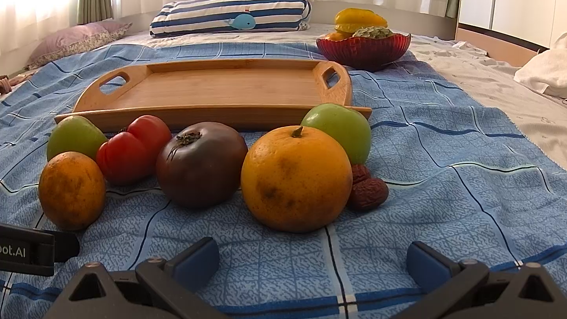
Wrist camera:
which farther the small orange fruit located at (x=295, y=179) or the green fruit located at (x=341, y=122): the green fruit
the small orange fruit located at (x=295, y=179) est. width: 6.1 cm
measured depth of the striped whale pillow located at (x=225, y=12): 104.6 cm
